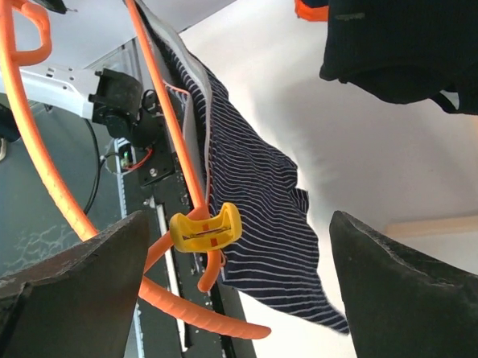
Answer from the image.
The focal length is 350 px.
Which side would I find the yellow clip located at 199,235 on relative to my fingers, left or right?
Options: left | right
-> left
